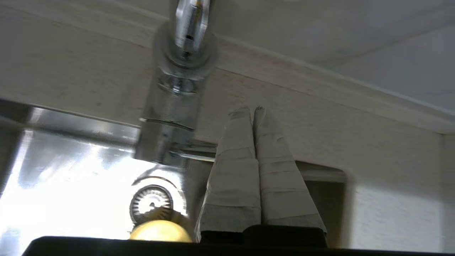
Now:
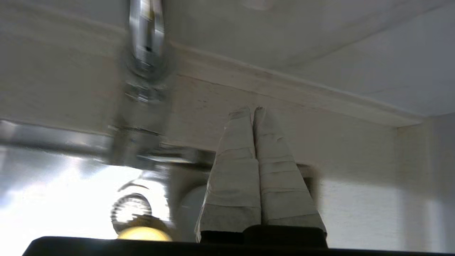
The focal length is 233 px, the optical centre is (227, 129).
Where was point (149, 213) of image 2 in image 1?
[169, 206]
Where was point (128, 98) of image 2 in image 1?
[162, 89]
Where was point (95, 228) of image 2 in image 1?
[116, 218]
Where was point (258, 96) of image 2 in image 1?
[293, 92]
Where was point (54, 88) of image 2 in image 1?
[84, 75]
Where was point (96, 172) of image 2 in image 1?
[119, 161]
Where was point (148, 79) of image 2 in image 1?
[185, 69]
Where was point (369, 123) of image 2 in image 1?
[413, 128]
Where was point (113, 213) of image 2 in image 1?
[134, 204]
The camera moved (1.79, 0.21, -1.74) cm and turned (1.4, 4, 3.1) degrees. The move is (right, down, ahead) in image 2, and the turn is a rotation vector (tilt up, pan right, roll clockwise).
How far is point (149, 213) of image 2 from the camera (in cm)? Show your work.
In image 1: (169, 206)
Lens distortion: small
Without the rotation = (169, 206) rotated by (-1.4, -4, -3.1) degrees = (155, 218)
Shift in x = 155 - 149 = 6 px, too small to triangulate
Estimated depth ≈ 43.3 cm
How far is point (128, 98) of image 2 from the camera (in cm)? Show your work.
In image 1: (162, 89)
Lens distortion: small
Without the rotation = (162, 89) rotated by (-1.4, -4, -3.1) degrees = (142, 98)
Shift in x = 142 - 128 = 14 px
Pixels from centre = 142 - 227 = -85 px
Depth = (focal length * move right - pixels from centre * move ahead) / shift = (233 * 1.79 - (-85) * (-1.74)) / 14 = (417.07 - 147.9) / 14 = 269.17 / 14 = 19.2 cm
